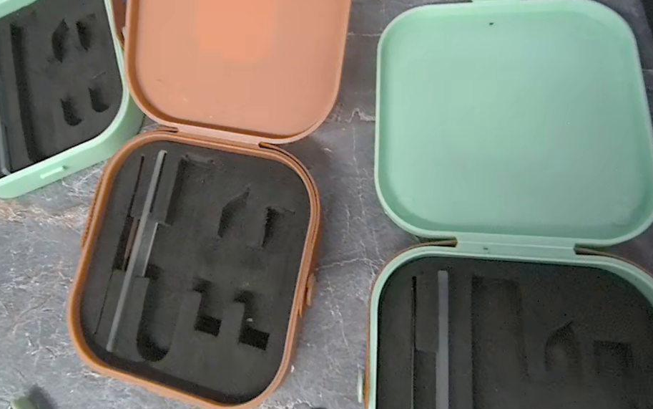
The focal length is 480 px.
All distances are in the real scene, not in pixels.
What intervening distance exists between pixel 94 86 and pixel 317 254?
0.150 meters

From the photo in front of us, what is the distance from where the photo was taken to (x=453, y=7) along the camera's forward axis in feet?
0.780

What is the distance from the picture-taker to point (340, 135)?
0.238 metres

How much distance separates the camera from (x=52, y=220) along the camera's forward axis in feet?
0.792

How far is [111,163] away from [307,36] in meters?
0.109

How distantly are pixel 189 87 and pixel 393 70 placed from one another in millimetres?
98

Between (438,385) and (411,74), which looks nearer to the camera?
(438,385)

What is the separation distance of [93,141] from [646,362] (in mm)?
246

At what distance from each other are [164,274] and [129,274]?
16mm

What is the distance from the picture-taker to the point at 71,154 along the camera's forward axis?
0.227 m

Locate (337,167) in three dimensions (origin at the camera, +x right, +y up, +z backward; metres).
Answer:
(0.004, 0.017, -0.235)

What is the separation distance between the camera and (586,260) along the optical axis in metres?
0.195

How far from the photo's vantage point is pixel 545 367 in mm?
199

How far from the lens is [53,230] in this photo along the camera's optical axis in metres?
0.240

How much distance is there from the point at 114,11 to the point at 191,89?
0.070 meters

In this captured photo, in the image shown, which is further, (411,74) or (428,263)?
(411,74)

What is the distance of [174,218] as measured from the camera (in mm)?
222

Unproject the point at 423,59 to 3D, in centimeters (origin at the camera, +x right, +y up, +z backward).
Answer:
(4.4, 6.4, -23.3)

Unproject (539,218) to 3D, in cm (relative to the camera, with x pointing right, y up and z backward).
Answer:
(8.1, -0.4, -20.3)

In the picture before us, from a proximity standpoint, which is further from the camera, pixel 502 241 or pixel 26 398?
pixel 26 398

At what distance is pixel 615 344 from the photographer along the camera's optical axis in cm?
19.8
